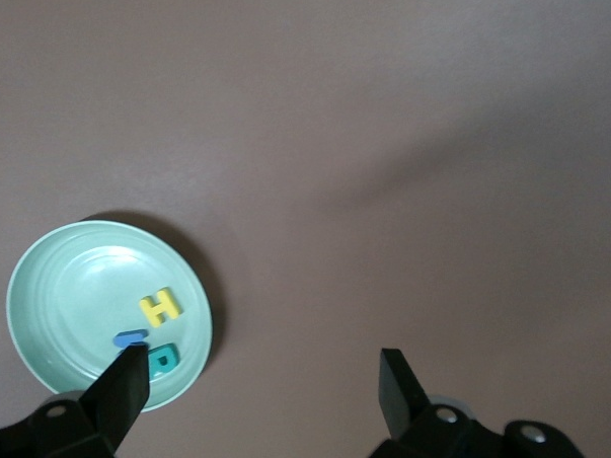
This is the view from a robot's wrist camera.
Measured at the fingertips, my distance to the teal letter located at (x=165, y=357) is 27.8 cm.
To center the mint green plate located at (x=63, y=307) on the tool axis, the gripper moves 22.1 cm left and 4.8 cm down.
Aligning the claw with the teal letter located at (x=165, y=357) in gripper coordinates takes 11.8 cm left and 10.0 cm down.
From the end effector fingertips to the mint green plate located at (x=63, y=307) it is 32.2 cm.
